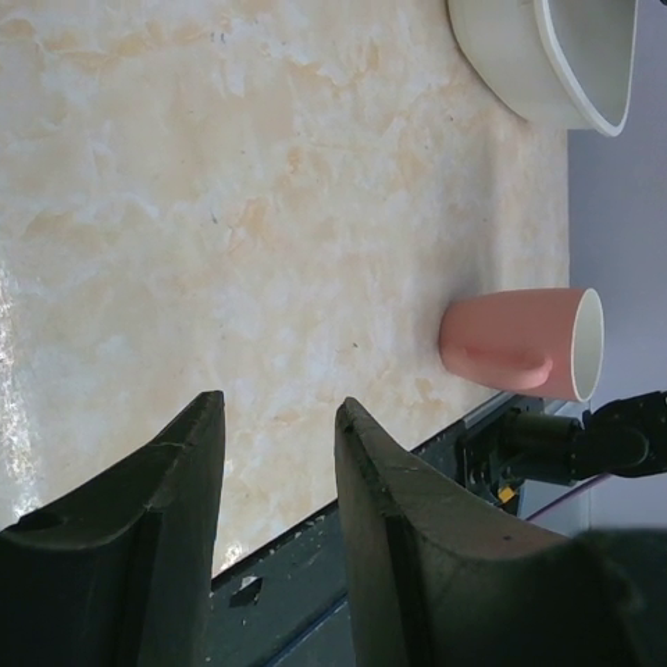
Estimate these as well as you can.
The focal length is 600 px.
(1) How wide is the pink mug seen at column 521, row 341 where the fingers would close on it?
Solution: 7.4 centimetres, roughly.
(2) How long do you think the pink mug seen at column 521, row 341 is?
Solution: Maybe 12.2 centimetres.
